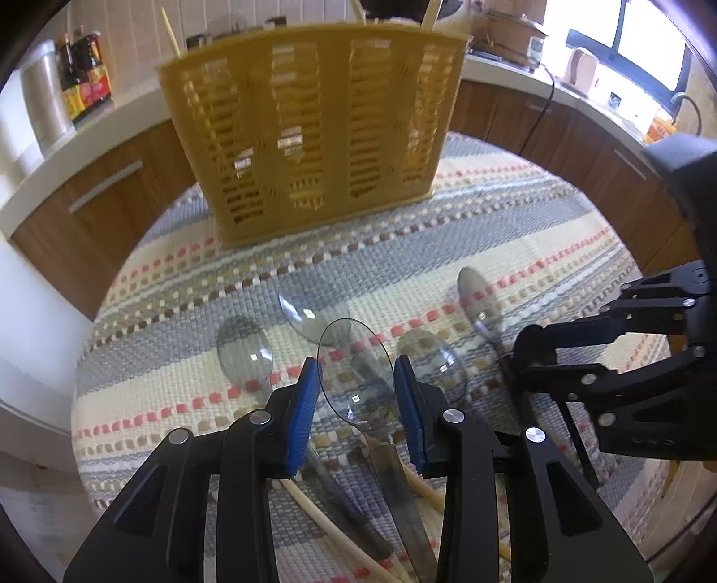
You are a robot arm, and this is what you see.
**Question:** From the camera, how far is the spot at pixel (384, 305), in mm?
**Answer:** Approximately 172 mm.

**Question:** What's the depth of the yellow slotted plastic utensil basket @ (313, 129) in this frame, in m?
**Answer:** Roughly 0.136 m.

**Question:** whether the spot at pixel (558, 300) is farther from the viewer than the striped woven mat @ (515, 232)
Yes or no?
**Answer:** no

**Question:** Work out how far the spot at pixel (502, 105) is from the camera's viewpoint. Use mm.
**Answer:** Approximately 469 mm.

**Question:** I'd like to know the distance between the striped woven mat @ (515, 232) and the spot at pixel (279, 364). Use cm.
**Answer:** Estimated: 21.8 cm.

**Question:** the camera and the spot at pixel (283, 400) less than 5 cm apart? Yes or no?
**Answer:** no

